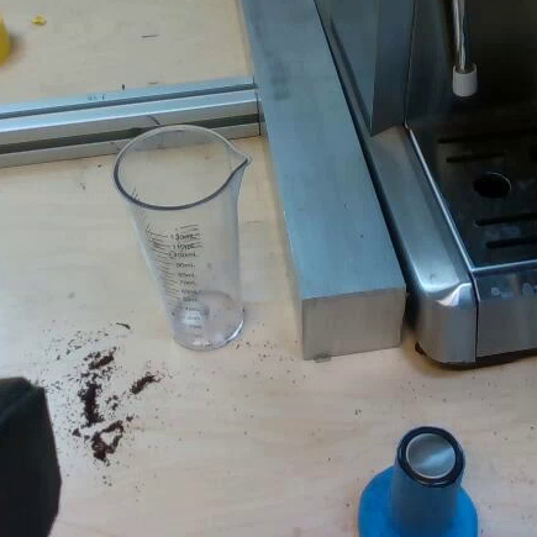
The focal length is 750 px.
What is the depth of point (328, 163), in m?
0.413
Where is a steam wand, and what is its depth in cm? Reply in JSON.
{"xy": [459, 19], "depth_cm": 37.4}
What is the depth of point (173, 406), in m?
0.370
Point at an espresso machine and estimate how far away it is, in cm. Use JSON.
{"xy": [531, 179], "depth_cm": 39.3}
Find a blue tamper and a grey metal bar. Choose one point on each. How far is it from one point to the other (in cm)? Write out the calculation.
Blue tamper: pixel (420, 494), depth ≈ 26.7 cm
Grey metal bar: pixel (315, 154), depth ≈ 41.8 cm
Offset across the image ≈ 14.6 cm
Depth offset = 41.8 - 26.7 = 15.1 cm
Total distance = sqrt(offset across the image^2 + depth offset^2) = sqrt(14.6^2 + 15.1^2) = 21.0 cm
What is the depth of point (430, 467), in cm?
26.6
